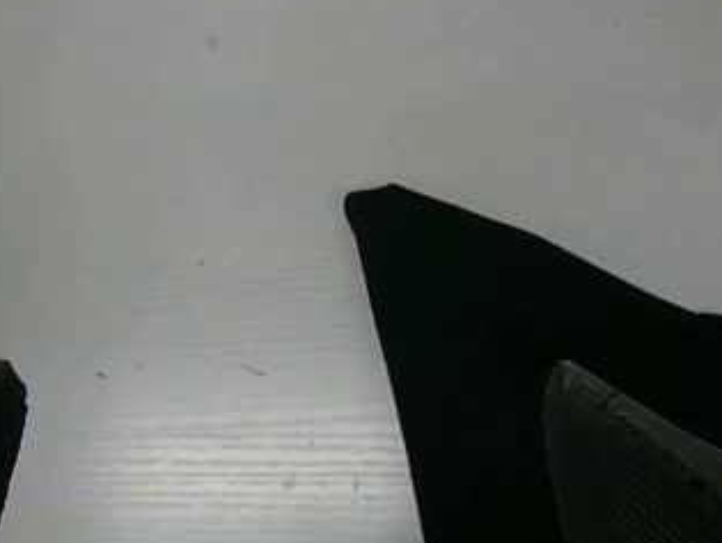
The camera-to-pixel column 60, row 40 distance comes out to 0.459 metres.
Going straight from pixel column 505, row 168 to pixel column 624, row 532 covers 0.328 metres.
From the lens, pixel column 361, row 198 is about 0.424 metres away.
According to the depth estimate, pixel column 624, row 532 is 0.110 metres from the camera.
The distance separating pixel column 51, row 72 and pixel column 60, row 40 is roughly 0.019 metres.
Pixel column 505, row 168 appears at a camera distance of 0.427 metres.
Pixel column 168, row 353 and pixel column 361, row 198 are 0.115 metres apart.
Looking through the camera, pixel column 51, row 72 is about 0.454 metres away.
